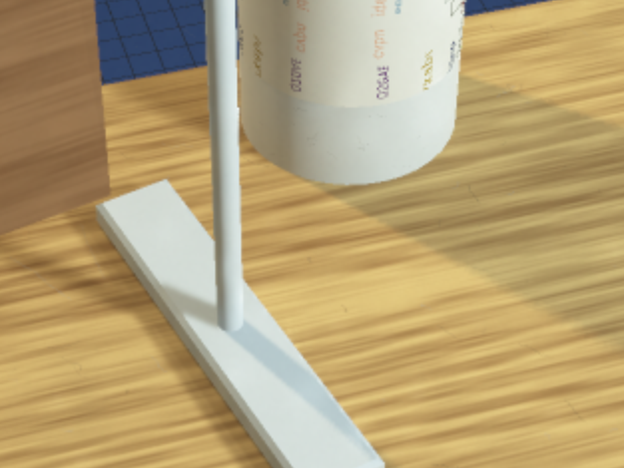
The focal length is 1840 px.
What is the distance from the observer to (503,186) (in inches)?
28.48

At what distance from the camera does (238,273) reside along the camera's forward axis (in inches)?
24.90

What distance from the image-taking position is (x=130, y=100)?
0.759 m

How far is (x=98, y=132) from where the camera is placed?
576mm

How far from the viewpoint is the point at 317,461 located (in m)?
0.610

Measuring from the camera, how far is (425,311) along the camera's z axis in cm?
67.5

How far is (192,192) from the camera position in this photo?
719mm

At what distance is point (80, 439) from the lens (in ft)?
2.069
